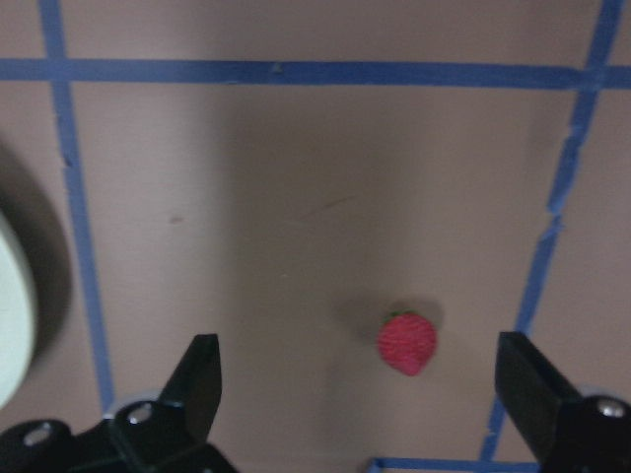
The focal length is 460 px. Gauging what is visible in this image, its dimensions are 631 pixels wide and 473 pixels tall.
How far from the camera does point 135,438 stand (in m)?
0.09

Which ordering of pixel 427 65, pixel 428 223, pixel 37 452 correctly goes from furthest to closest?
pixel 428 223, pixel 427 65, pixel 37 452

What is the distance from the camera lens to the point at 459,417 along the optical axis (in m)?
0.28

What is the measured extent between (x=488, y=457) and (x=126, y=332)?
9.32 inches

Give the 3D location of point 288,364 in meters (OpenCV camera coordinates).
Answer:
(-0.021, 0.077, 0.275)

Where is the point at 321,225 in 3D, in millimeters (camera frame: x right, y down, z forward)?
(-1, -5, 236)

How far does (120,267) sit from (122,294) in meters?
0.02

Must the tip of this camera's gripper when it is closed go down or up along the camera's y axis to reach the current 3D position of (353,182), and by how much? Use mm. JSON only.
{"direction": "up", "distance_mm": 64}

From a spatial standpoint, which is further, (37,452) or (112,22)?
(112,22)

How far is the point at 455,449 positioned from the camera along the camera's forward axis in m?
0.29

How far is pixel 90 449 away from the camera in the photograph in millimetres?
96

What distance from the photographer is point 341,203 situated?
23.0 centimetres

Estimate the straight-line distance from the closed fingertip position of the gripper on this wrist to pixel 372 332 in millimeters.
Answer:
104

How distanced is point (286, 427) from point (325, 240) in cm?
13.5

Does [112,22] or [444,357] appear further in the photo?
[444,357]

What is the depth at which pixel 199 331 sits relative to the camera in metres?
0.27

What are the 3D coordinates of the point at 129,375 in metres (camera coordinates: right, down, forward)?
(-0.119, 0.087, 0.284)

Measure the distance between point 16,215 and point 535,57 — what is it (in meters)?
0.27

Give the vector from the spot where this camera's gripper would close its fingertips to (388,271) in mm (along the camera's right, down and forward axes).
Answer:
(23, -20, 85)

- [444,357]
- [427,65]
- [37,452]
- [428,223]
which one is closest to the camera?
[37,452]

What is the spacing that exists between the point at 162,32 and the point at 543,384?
0.660 feet

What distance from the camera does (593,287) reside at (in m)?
0.24

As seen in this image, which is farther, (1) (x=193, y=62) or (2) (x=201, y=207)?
(2) (x=201, y=207)

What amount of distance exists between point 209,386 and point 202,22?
155mm

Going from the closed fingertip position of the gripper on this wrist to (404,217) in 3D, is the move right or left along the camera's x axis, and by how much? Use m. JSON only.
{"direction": "right", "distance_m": 0.029}

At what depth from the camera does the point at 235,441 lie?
0.30 meters

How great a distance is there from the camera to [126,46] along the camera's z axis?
20.9cm
